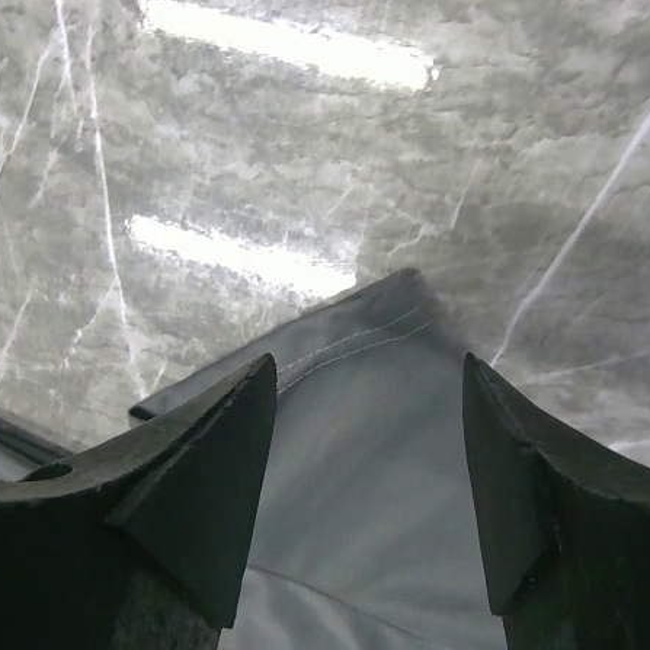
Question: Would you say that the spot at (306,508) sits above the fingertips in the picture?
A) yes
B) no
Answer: B) no

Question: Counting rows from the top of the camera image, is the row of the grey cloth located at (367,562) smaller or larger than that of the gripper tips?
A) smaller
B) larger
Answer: B) larger

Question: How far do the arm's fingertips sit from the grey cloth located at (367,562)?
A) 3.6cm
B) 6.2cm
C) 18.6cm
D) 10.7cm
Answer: D) 10.7cm

